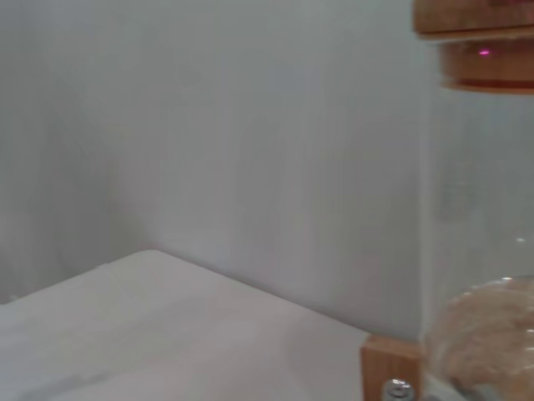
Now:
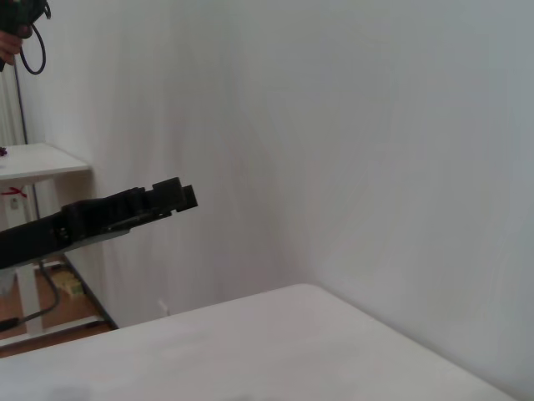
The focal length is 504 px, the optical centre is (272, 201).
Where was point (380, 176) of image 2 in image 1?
[193, 133]
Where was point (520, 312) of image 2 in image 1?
[321, 240]
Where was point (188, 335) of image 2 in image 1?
[14, 324]
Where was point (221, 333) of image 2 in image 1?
[51, 316]
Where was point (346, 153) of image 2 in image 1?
[159, 114]
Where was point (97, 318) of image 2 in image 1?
out of view
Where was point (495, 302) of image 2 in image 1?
[302, 234]
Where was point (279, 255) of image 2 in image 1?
[118, 226]
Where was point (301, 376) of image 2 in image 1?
[133, 339]
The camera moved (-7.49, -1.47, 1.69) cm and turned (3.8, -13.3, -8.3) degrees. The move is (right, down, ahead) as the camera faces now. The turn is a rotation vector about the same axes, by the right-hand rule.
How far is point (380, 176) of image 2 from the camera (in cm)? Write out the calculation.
Same point in image 1: (193, 133)
Lens distortion: small
Corrected for the turn = (193, 133) rotated by (-3.8, 13.3, 8.3) degrees = (319, 165)
Shift in x = 319 - 380 = -61 px
Pixels from centre = 319 - 272 = 47 px
Depth = (focal length * move right - pixels from centre * move ahead) / shift = (504 * (-7.49) - 47 * 1.69) / (-61) = (-3774.96 - 79.43) / (-61) = -3854.39 / (-61) = 63.2 cm
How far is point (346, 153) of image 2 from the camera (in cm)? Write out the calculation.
Same point in image 1: (159, 114)
Lens distortion: small
Corrected for the turn = (159, 114) rotated by (-3.8, 13.3, 8.3) degrees = (289, 143)
Shift in x = 289 - 346 = -57 px
Pixels from centre = 289 - 272 = 17 px
Depth = (focal length * move right - pixels from centre * move ahead) / shift = (504 * (-7.49) - 17 * 1.69) / (-57) = (-3774.96 - 28.73) / (-57) = -3803.69 / (-57) = 66.7 cm
